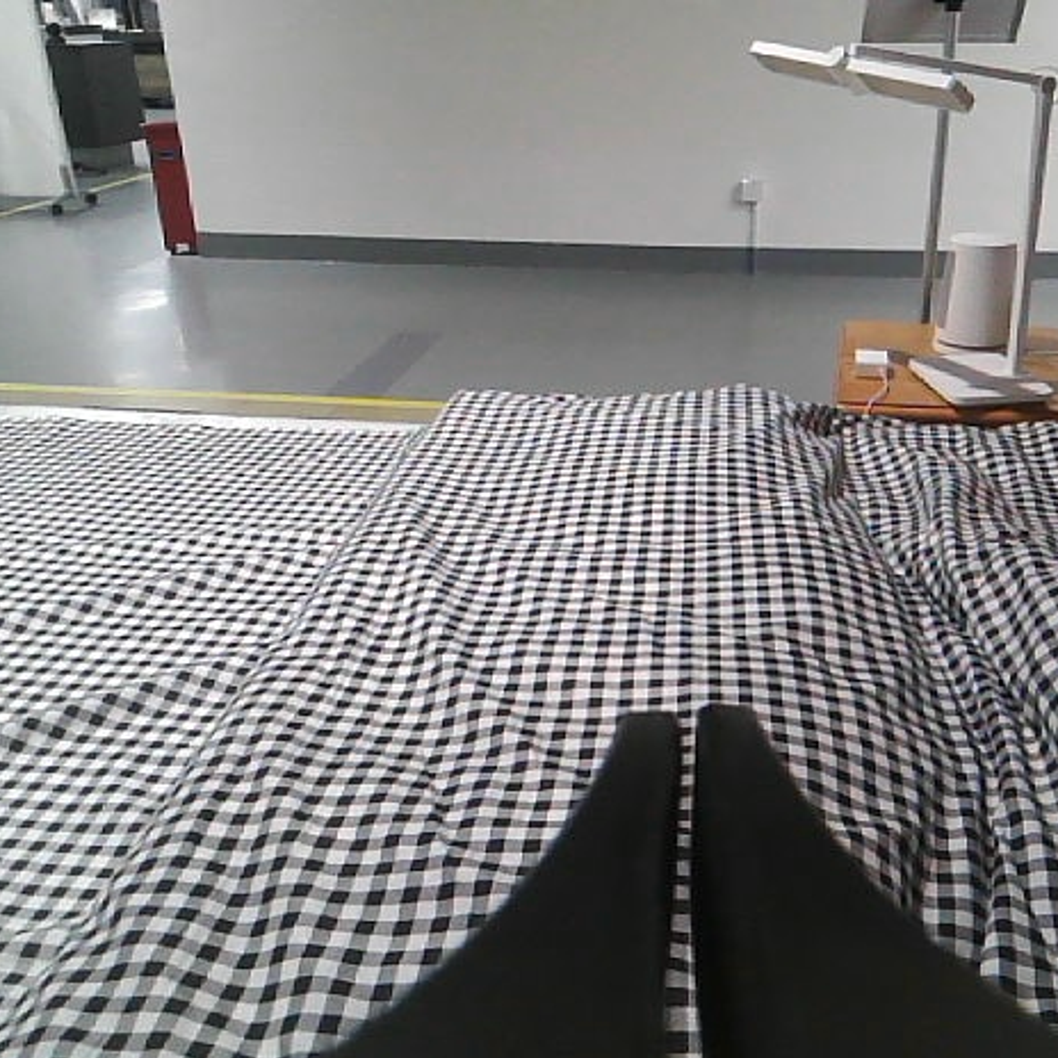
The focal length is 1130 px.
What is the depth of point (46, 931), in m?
0.722
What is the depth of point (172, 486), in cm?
139.0
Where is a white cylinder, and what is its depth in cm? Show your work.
Pixel: (979, 290)
Opposite edges: (971, 350), (983, 235)
Size in the image = √((983 - 971)² + (350 - 235)²) = 116 px
True size ≈ 18.9 cm
Depth = focal length × true size / size in the image = 1130 × 18.9 / 116 = 184.1 cm
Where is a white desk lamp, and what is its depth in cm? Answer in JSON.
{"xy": [913, 83], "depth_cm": 140.2}
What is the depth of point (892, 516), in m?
1.194
